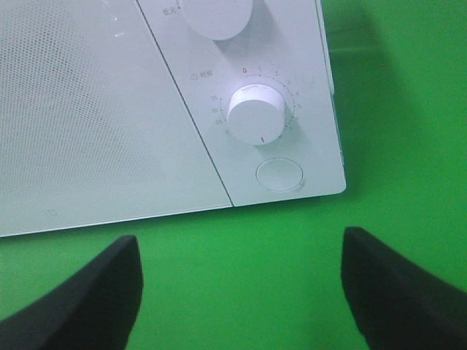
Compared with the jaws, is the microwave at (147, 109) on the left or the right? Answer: Left, I think.
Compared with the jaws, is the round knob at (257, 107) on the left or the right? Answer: Right, I think.
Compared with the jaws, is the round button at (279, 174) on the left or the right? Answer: Right, I think.
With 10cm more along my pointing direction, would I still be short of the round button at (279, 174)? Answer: yep
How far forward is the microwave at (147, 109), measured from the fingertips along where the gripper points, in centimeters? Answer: Roughly 14.7cm.
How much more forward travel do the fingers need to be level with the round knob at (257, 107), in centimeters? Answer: Around 11.7cm forward.
